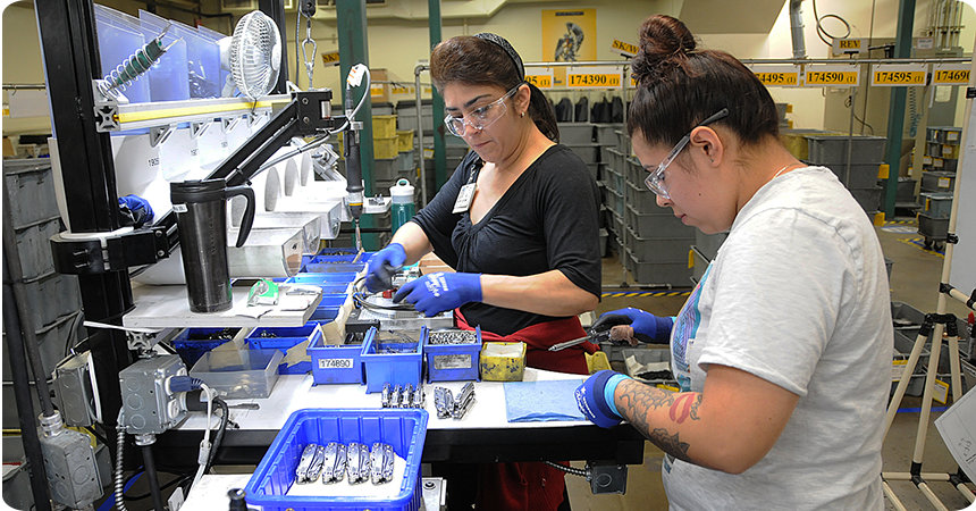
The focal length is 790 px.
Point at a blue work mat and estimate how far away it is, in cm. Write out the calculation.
Location: (541, 401)
Endpoints: (505, 401), (575, 400)
Span in pixels = sqrt((575 - 505)^2 + (401 - 400)^2) = 70 px
Physical span ≈ 12.6 cm
Depth = focal length * physical span / span in pixels = 790 * 12.6 / 70 = 142.2 cm
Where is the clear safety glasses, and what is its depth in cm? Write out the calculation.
Location: (658, 172)
Endpoints: (649, 187), (723, 108)
Span in pixels = sqrt((723 - 649)^2 + (187 - 108)^2) = 108 px
Physical span ≈ 14.8 cm
Depth = focal length * physical span / span in pixels = 790 * 14.8 / 108 = 108.3 cm
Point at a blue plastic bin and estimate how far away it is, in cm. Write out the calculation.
Location: (286, 343)
Endpoints: (245, 338), (320, 341)
Span in pixels = sqrt((320 - 245)^2 + (341 - 338)^2) = 75 px
Physical span ≈ 14.7 cm
Depth = focal length * physical span / span in pixels = 790 * 14.7 / 75 = 154.8 cm
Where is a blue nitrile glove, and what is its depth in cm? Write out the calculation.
Location: (440, 292)
Endpoints: (393, 298), (480, 286)
Span in pixels = sqrt((480 - 393)^2 + (298 - 286)^2) = 88 px
Physical span ≈ 16.9 cm
Depth = focal length * physical span / span in pixels = 790 * 16.9 / 88 = 151.7 cm
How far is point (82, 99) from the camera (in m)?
1.184
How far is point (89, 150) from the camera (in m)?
1.202
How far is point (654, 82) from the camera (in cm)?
103.4
